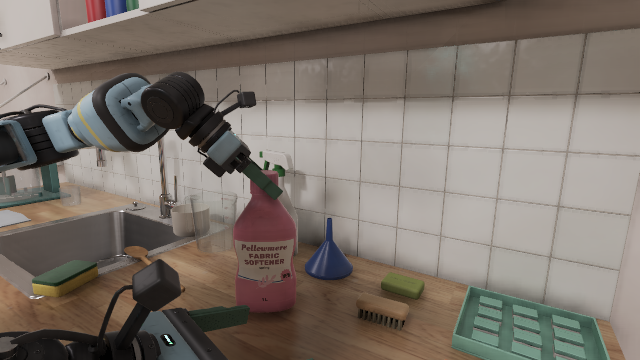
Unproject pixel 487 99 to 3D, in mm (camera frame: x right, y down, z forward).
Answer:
(326, -156, 627)

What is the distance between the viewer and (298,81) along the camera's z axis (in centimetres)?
84.9

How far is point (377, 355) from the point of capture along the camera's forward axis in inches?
19.42

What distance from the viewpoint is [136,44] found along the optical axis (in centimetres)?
100.3

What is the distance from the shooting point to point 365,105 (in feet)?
2.50

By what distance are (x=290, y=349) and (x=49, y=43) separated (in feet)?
3.82

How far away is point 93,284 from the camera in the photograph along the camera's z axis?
688 mm

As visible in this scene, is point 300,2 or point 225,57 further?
point 225,57

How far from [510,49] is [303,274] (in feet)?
2.03

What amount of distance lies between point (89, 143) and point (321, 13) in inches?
20.08

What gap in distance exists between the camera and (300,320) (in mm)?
576

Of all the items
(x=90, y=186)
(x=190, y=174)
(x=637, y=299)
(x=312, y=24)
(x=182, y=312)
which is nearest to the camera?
(x=182, y=312)

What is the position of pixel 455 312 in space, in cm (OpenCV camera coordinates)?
(25.4, 24.8, 60.5)

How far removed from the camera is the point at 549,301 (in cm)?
62.6

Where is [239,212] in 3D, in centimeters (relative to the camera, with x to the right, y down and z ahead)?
(-26.1, 10.5, 104.7)

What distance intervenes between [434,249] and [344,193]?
25.1 cm

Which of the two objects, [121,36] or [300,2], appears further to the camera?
[121,36]

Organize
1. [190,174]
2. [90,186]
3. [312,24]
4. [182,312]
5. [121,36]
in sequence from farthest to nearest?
[90,186] > [190,174] > [121,36] > [312,24] > [182,312]

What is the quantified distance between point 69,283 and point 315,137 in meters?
0.62

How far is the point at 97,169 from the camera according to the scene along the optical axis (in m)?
1.51

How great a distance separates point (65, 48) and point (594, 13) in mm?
1422

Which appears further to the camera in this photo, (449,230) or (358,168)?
(358,168)

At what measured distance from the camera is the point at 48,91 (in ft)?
5.46
